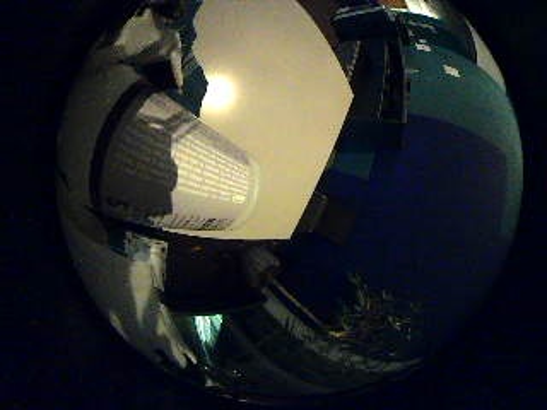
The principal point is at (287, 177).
Checking pixel (385, 79) against pixel (291, 195), the one with less depth is pixel (291, 195).
Of pixel (371, 67) and pixel (296, 142), the more remote from the camera is pixel (371, 67).
The camera's distance to pixel (361, 122) comes out to thirty-seven inches.
The direct distance between pixel (291, 195) and pixel (383, 137) works out to forty-two inches.
Pixel (383, 137) lies at roughly thirty-nine inches from the camera.
Along the camera's viewing axis, pixel (366, 69) is forty-four inches out.
